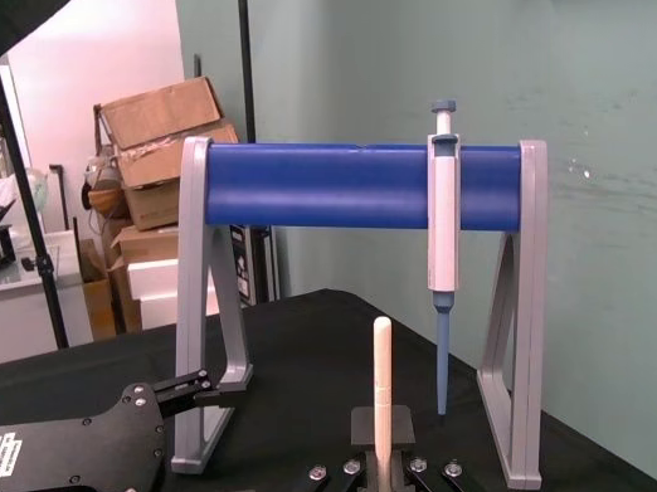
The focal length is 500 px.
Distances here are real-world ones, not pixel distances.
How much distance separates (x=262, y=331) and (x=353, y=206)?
32.9 cm

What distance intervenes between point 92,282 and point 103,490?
6.399 ft

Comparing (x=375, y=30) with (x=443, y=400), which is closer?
(x=443, y=400)

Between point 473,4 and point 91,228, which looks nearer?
point 473,4

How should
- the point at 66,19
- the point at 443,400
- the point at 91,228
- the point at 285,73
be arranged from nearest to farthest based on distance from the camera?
the point at 443,400
the point at 285,73
the point at 66,19
the point at 91,228

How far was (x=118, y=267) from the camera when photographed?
5.327ft

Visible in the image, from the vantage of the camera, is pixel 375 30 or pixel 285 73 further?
pixel 285 73

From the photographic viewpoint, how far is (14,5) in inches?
37.81

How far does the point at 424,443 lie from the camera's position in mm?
456

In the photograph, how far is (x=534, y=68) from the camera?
0.74 meters

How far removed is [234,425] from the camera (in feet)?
1.60

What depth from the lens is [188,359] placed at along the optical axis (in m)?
0.41

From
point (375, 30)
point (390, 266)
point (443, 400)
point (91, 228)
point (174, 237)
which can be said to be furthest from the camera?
point (91, 228)

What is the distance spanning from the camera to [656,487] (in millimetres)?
392

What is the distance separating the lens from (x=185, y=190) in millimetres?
415

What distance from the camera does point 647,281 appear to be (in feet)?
2.11

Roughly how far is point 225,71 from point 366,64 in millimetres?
981

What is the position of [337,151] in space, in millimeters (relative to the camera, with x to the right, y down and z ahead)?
(8, -77, 404)

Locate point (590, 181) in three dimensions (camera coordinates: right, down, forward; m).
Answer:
(0.375, -0.092, 0.688)

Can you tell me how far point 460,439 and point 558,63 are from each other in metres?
0.55

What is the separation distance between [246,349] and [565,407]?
1.844 ft

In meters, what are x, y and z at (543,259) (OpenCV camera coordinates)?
(0.168, 0.011, 0.381)

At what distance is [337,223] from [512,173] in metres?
0.15
